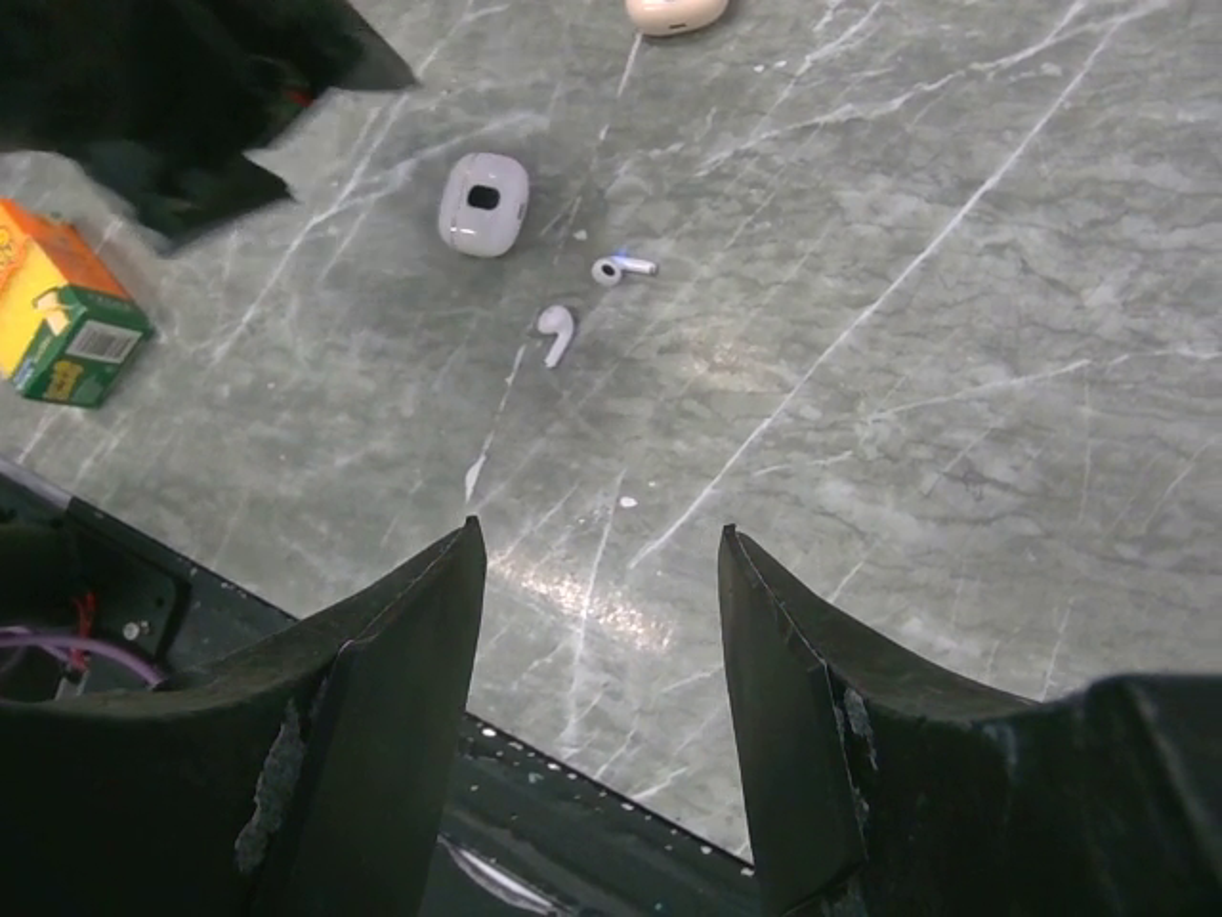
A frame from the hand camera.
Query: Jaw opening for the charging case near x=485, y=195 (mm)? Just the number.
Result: 44
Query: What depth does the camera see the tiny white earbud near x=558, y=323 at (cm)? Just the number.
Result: 39
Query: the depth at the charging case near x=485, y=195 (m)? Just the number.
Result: 0.39
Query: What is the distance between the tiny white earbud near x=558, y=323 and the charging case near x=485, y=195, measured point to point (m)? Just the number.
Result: 0.08
